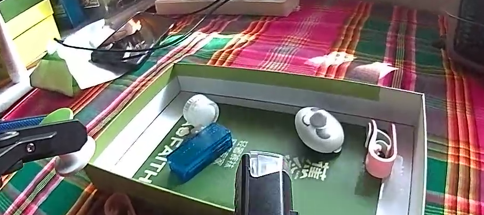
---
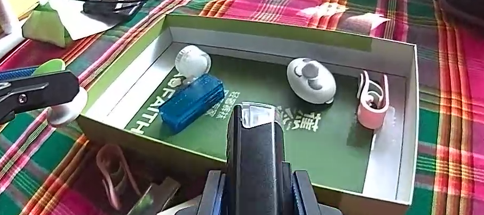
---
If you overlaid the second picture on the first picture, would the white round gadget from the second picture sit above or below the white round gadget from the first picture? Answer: above
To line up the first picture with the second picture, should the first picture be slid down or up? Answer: up
